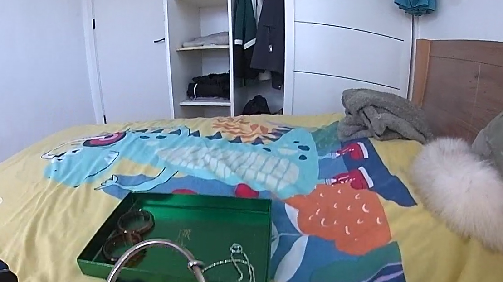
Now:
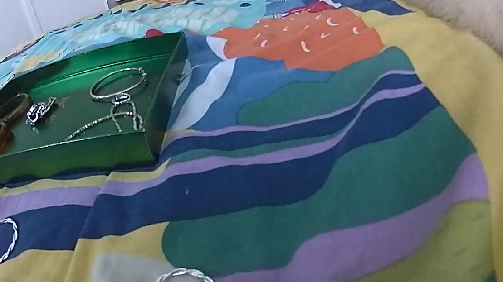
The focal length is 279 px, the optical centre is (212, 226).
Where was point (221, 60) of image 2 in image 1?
[298, 233]
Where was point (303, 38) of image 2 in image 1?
[347, 222]
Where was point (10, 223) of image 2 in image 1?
out of view
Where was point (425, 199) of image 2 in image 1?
out of view
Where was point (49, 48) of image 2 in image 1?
[142, 157]
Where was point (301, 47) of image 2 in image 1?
[345, 231]
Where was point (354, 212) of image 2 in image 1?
out of view
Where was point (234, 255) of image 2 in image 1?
out of view
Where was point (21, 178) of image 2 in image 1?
out of view
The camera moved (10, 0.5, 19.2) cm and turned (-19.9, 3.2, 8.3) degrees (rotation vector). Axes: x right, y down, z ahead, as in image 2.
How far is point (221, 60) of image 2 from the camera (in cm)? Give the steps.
Same point in image 1: (298, 233)
Lens distortion: too large to triangulate
Depth by eye ≈ 25.6 cm
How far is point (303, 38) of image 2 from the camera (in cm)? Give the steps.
Same point in image 1: (347, 222)
Lens distortion: too large to triangulate
Depth by eye ≈ 23.5 cm
